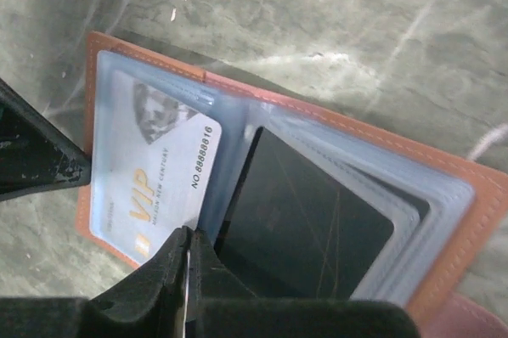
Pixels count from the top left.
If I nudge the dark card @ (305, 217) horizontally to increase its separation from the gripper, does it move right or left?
Right
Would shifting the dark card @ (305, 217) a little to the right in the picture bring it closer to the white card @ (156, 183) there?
No
